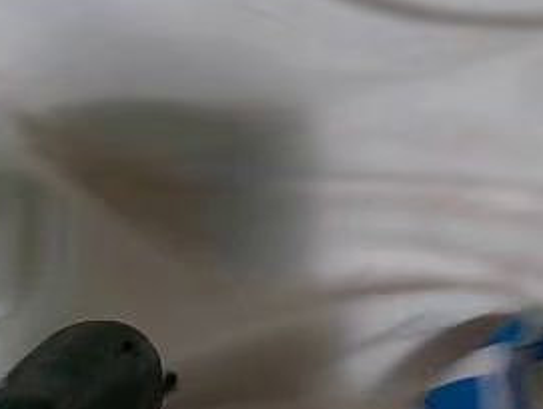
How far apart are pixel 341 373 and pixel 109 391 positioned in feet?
0.297

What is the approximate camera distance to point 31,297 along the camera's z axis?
14.2cm

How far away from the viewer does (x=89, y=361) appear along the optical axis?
0.286 feet

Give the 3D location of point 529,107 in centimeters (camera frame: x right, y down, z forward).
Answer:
(5.7, -2.2, 17.8)

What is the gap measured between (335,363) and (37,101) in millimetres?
77

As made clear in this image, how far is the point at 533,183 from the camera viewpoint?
0.590 ft

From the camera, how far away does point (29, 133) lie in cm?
15.8

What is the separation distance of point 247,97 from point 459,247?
0.056 meters

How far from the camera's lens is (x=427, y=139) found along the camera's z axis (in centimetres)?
17.6

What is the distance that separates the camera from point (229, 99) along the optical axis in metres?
0.167

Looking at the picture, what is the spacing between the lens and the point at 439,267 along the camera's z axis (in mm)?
175

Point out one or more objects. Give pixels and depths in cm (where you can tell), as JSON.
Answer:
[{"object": "small blue tag", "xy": [493, 405], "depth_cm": 17.4}, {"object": "white cloth", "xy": [321, 175]}]

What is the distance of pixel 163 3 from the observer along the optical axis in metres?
0.166

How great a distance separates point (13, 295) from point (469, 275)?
0.309ft

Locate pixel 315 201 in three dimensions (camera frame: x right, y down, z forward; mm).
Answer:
(9, 0, 171)
